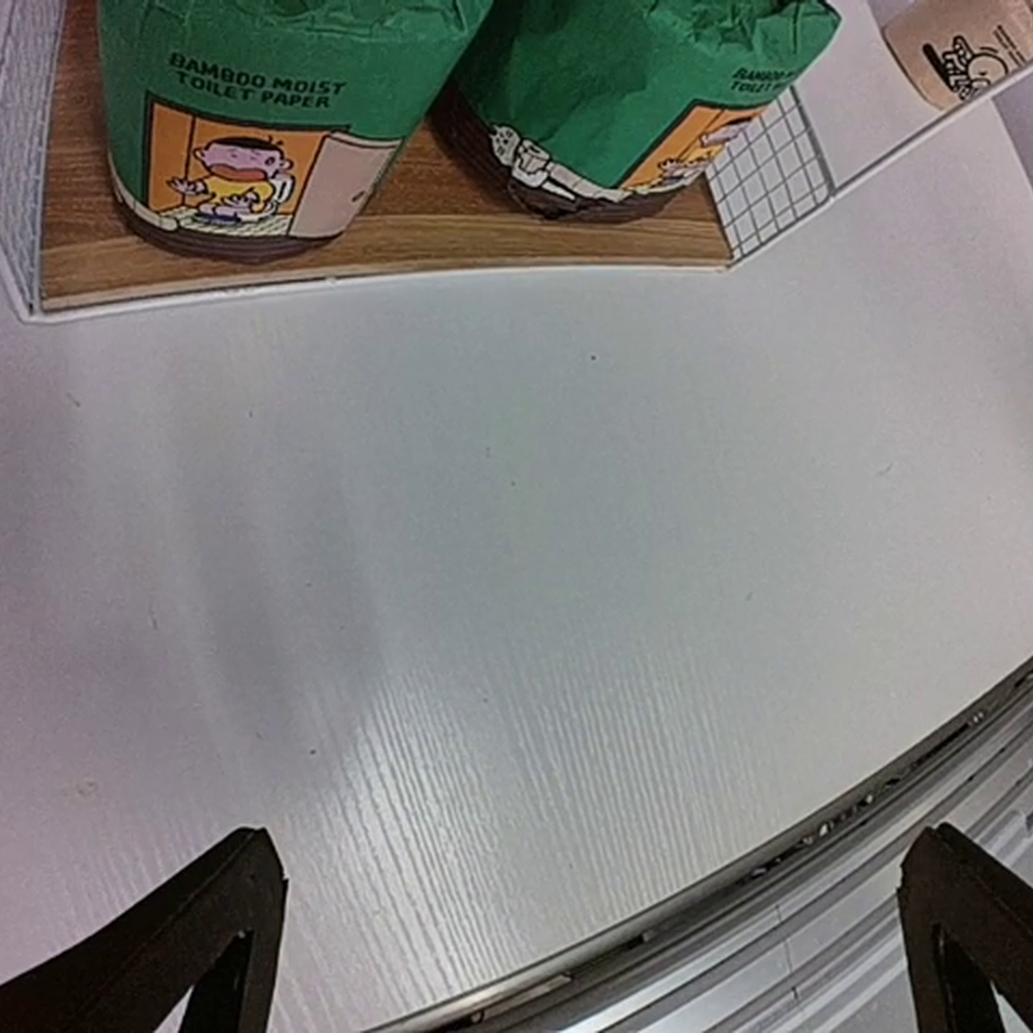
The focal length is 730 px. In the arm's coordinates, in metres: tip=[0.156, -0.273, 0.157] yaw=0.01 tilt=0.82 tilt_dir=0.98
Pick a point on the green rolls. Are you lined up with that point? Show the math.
Green rolls: at (272, 108)
Going straight down, the gripper lands at: (349, 747)
Error right in the picture ≈ -0.054 m
Error up in the picture ≈ 0.156 m
Picture right, in the arm's axes = (cos(yaw), sin(yaw)) = (cos(0.01), sin(0.01)) = (1.000, 0.010)
Picture up, in the arm's axes = (-sin(yaw), cos(yaw)) = (-0.010, 1.000)
Move = error right · picture right + error up · picture up = -0.054 · (1.000, 0.010) + 0.156 · (-0.010, 1.000) = (-0.056, 0.155) m
Goal = tip + move = (0.156, -0.273) + (-0.056, 0.155) = (0.100, -0.118) m
Distance to move = √((-0.056)² + 0.155²) = 0.165 m
Lined up (within 0.02 m)? 0.165 ≥ 0.02, so no
